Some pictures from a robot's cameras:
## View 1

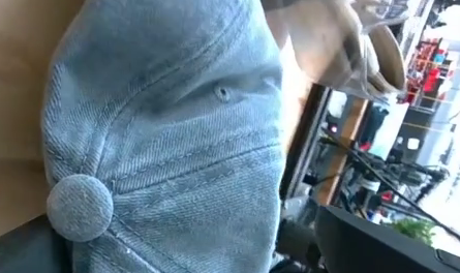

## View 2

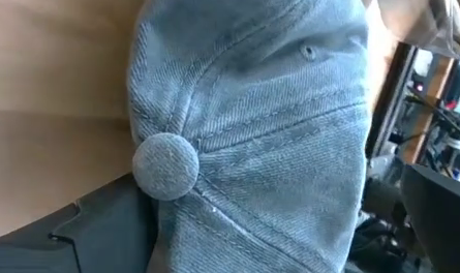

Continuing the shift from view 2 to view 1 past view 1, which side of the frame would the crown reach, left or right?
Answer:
left
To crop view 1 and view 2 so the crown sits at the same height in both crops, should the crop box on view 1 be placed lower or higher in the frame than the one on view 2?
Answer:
lower
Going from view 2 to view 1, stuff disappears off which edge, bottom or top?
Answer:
bottom
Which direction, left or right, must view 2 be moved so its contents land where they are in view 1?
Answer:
left
